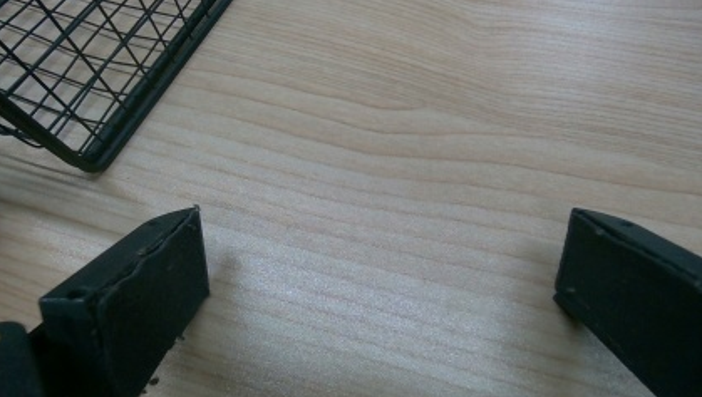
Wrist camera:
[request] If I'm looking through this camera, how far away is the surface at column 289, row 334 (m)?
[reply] ~0.090 meters
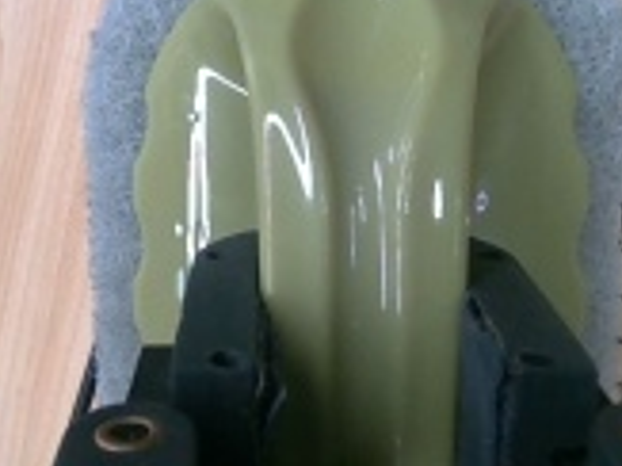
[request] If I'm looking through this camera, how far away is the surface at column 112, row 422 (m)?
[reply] ~0.071 meters
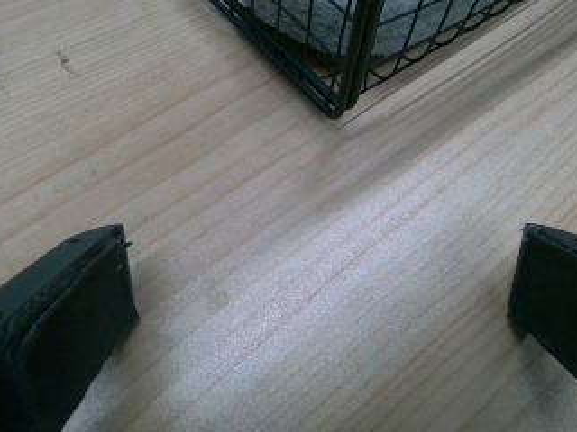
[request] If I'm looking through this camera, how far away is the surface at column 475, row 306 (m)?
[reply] ~0.098 meters
